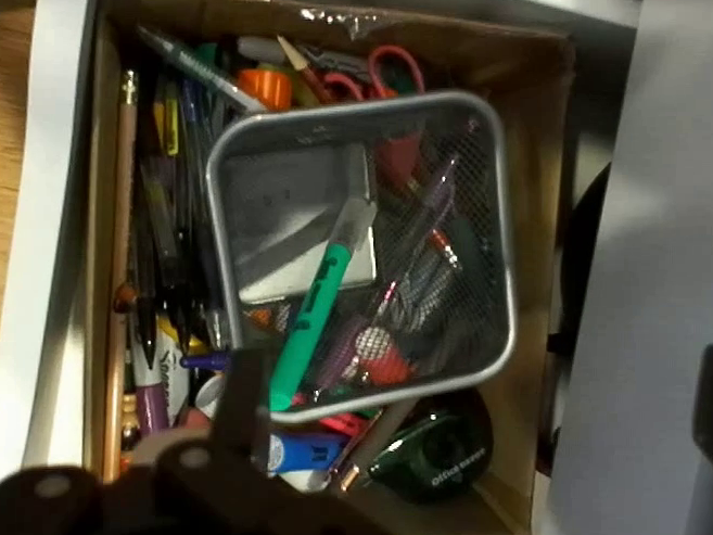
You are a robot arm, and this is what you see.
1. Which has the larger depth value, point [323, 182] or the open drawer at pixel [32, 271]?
point [323, 182]
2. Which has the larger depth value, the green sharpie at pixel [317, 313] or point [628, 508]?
green sharpie at pixel [317, 313]
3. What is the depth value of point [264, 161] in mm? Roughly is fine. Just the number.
346
